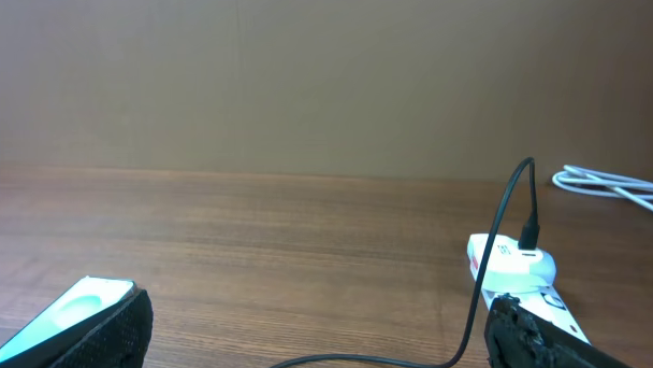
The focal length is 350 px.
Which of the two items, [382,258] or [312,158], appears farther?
[312,158]

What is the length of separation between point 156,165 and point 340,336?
53.5cm

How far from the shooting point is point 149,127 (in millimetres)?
650

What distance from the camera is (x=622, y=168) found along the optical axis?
0.600 metres

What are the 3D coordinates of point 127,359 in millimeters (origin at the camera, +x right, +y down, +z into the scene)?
(-48, 43, 83)

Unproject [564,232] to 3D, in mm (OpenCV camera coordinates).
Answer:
(323, 66, 475)

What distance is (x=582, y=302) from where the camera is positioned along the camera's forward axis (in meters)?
0.356

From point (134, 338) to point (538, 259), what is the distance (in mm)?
346

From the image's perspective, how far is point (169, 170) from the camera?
67.9 centimetres

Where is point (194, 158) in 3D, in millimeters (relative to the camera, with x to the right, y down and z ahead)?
(-255, -49, 669)

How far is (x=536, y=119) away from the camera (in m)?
0.580

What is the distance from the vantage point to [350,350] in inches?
12.03

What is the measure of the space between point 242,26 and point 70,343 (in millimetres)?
579

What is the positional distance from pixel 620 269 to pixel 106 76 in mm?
819

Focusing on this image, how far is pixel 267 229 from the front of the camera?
0.486 meters

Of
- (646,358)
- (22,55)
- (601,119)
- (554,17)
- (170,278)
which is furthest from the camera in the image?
(22,55)

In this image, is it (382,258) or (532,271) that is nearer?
(532,271)

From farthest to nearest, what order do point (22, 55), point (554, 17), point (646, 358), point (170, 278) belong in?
point (22, 55)
point (554, 17)
point (170, 278)
point (646, 358)

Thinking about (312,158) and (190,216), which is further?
(312,158)

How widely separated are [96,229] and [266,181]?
0.274 meters

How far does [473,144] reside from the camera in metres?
0.607

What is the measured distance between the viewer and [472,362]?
29.5 centimetres

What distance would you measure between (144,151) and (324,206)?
1.272 ft
